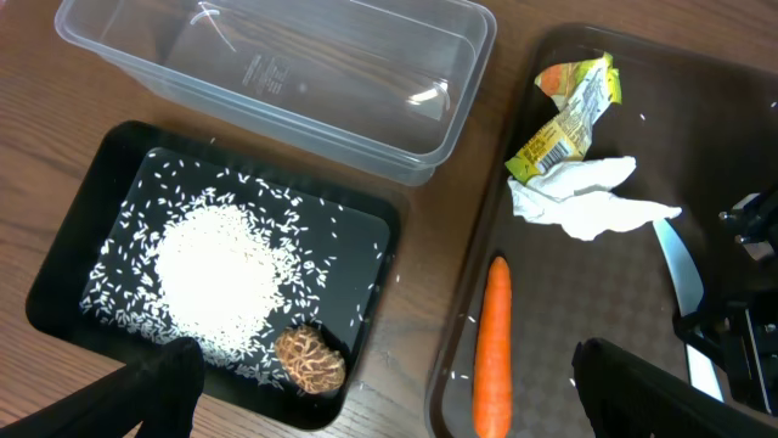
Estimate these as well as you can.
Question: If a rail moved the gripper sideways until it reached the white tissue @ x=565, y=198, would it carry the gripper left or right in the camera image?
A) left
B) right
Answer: B

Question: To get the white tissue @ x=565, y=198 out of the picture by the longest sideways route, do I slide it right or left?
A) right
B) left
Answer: B

